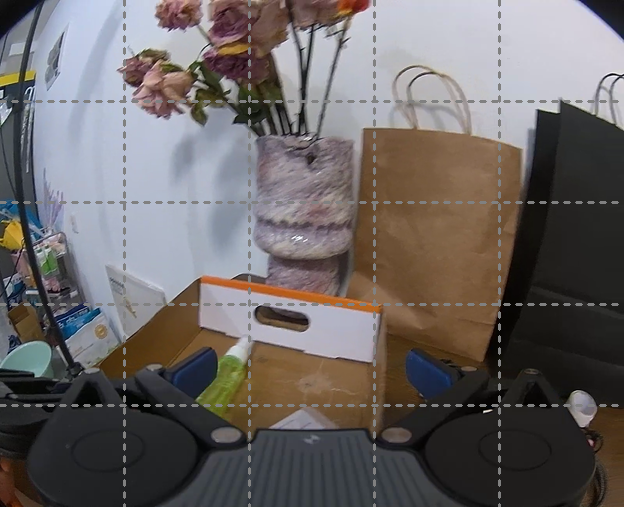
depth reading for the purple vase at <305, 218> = 32.5cm
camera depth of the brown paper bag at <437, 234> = 31.3cm
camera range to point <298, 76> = 37.0cm
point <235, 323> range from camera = 34.6cm
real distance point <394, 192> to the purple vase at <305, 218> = 11.5cm
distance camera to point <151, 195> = 64.3cm
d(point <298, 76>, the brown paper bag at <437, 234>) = 31.8cm
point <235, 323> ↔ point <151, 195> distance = 51.6cm
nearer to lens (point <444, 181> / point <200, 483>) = Point <200, 483>
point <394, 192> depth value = 33.5cm
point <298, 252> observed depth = 34.2cm
